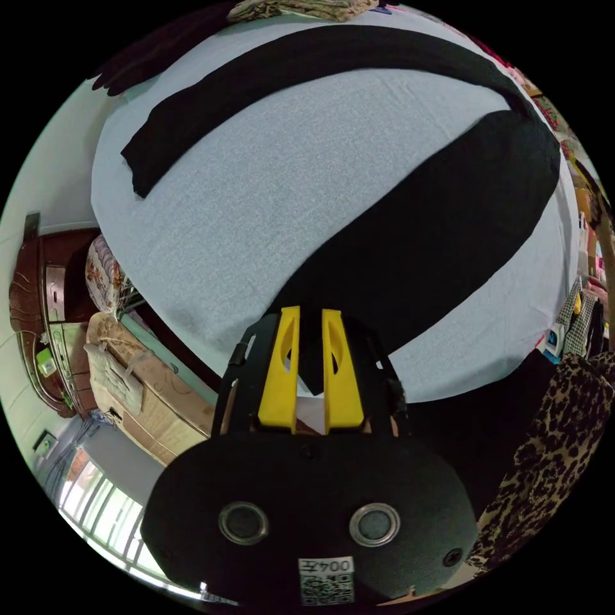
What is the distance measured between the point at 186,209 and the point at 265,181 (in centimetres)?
9.7

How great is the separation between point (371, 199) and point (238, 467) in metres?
0.209

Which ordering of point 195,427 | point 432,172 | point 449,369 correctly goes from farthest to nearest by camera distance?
point 195,427 > point 449,369 > point 432,172

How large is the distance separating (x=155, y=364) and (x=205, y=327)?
86.3 centimetres

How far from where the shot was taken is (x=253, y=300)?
0.189 meters

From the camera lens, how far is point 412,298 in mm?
177

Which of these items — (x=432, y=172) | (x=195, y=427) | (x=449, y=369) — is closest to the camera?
(x=432, y=172)

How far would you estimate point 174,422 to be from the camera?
0.718 m

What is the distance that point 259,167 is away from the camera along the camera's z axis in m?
0.141

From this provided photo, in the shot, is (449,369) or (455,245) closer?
(455,245)

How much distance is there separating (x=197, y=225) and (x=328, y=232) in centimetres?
14.3

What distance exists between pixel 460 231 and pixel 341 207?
140 millimetres

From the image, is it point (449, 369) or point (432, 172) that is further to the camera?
point (449, 369)

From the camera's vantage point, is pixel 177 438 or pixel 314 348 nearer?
pixel 314 348

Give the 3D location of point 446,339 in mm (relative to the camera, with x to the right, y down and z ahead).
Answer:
(178, 33, 192)

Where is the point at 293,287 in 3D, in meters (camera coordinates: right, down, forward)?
(-0.016, -0.027, 0.181)

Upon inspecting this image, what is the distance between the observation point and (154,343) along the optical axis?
0.734m

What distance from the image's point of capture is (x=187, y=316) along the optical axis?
0.201m

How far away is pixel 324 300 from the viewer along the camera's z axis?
183 millimetres

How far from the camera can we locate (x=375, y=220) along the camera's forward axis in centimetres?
15.5

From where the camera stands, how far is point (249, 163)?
0.458 feet

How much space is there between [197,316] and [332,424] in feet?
0.682

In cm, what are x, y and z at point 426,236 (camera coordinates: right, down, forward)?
(12.3, -8.1, 15.4)
